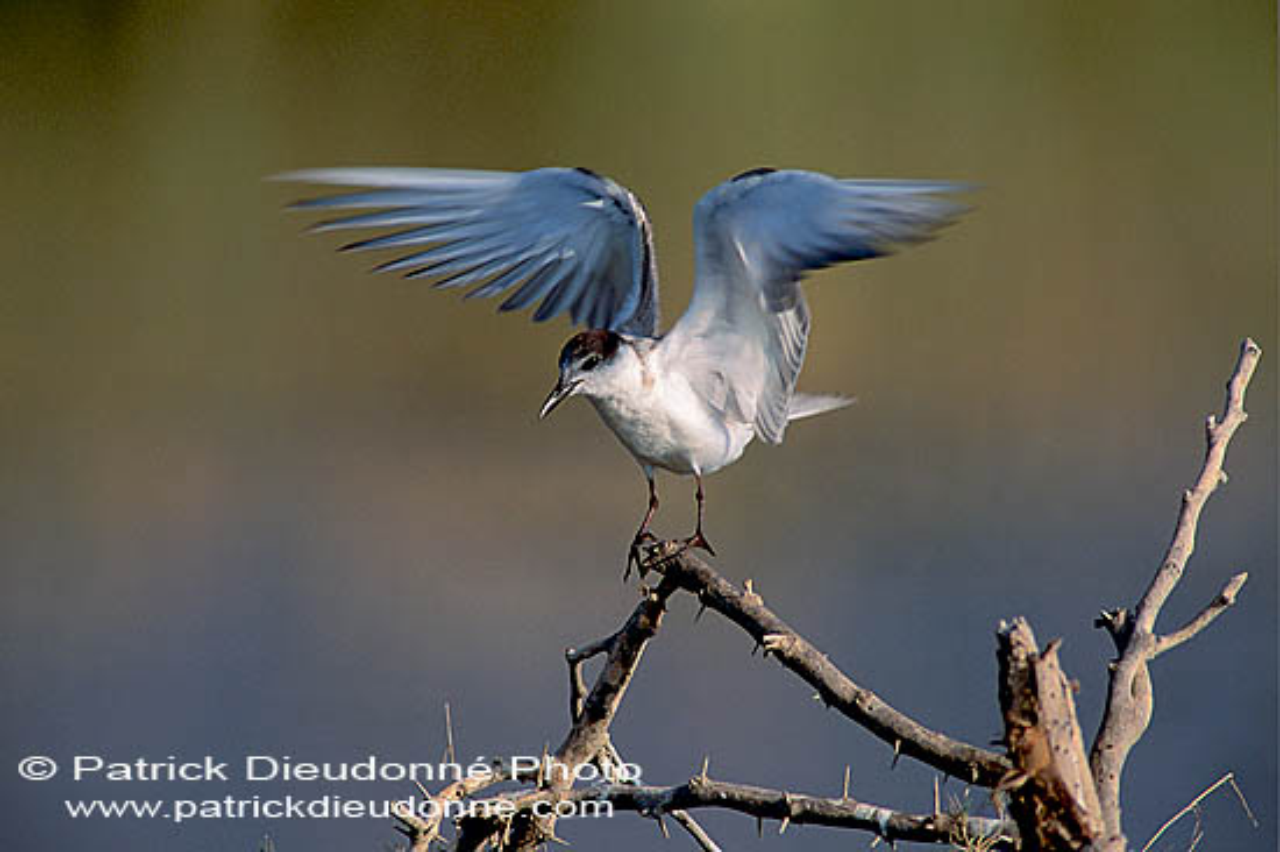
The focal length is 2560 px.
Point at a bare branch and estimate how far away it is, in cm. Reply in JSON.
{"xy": [827, 676], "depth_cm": 116.9}
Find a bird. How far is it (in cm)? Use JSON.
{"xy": [620, 289], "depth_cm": 150.2}
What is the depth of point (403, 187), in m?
1.409
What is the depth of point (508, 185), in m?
1.430
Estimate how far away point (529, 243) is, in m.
1.462
